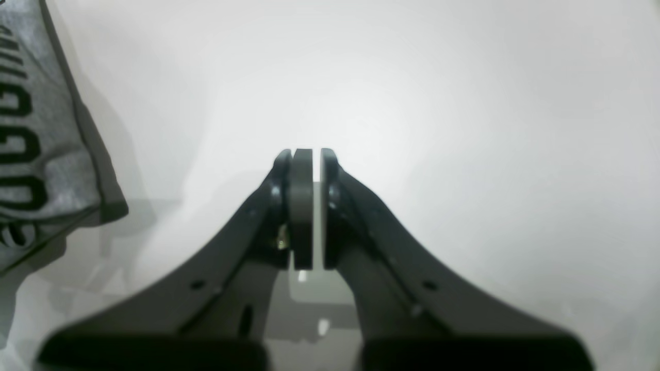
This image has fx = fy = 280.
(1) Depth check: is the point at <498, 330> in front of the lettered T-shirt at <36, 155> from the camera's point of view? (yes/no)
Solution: Yes
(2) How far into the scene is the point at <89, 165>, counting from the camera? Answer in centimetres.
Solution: Approximately 14.7 centimetres.
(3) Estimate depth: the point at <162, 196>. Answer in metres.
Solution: 0.164 metres or so.
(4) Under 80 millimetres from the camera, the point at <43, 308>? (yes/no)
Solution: No
